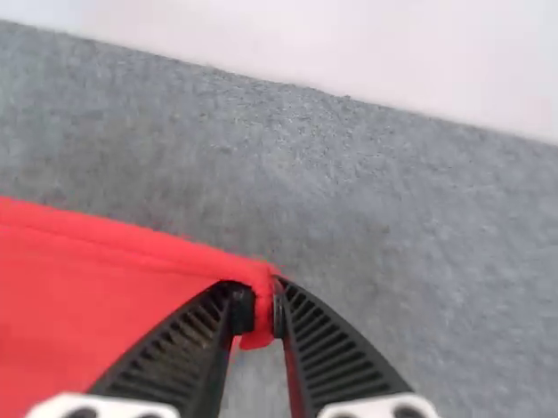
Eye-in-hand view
(1) Checking: how far is the spot at pixel (355, 269) from my camera right now?
A. 8.6 cm B. 22.2 cm C. 35.5 cm D. 13.8 cm
Solution: C
(2) As seen in the photo, which lies farther from the camera: the spot at pixel (418, 282) or the spot at pixel (216, 332)?
A. the spot at pixel (216, 332) B. the spot at pixel (418, 282)
Solution: B
(3) Has the spot at pixel (76, 11) got more than 90 cm of space between it and the camera?
A. No B. Yes
Solution: A
(4) between the spot at pixel (79, 73) and the spot at pixel (527, 127) which is further from camera
A. the spot at pixel (79, 73) B. the spot at pixel (527, 127)
Solution: B
